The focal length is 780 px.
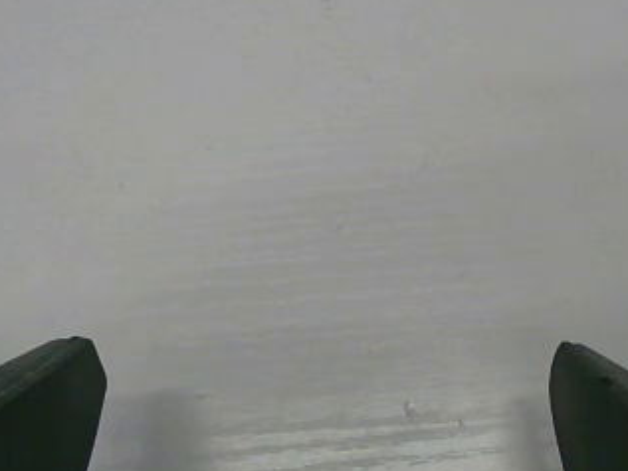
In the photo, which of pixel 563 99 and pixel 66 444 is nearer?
pixel 66 444

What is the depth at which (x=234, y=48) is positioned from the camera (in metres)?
0.217

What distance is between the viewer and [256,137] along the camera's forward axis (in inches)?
8.09

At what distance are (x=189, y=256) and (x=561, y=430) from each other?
0.324 ft

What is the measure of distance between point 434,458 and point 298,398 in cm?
3.4

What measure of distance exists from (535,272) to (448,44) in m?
0.068

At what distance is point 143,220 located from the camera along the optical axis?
0.199m

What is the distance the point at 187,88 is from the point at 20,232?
5.8 cm

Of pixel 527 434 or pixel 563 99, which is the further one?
pixel 563 99

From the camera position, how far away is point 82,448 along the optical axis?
143 millimetres

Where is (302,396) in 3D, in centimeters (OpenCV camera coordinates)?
(-0.3, 3.7, 17.9)

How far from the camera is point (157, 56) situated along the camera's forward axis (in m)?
0.218

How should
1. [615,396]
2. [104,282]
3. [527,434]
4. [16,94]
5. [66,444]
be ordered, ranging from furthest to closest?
[16,94], [104,282], [527,434], [66,444], [615,396]

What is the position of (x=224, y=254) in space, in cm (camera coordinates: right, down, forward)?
(-2.2, 0.5, 19.4)

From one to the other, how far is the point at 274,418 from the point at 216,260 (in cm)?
4.2

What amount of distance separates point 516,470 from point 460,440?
1.4cm

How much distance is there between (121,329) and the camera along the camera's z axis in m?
0.189

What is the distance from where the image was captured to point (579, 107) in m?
0.200

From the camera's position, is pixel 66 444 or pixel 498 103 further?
pixel 498 103

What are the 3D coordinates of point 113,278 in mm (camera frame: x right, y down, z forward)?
(-49, 11, 194)

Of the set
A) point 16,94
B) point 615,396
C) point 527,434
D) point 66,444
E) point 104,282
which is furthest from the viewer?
point 16,94

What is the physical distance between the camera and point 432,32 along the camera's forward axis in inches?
8.40

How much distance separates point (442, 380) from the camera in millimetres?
177
